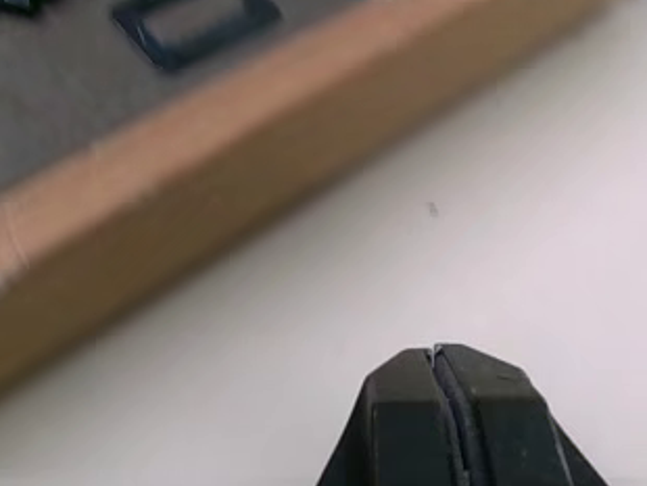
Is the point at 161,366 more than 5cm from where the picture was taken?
yep
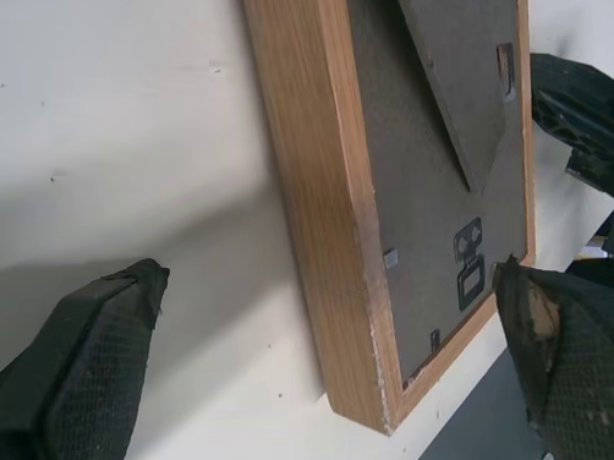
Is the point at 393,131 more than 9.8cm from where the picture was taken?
yep
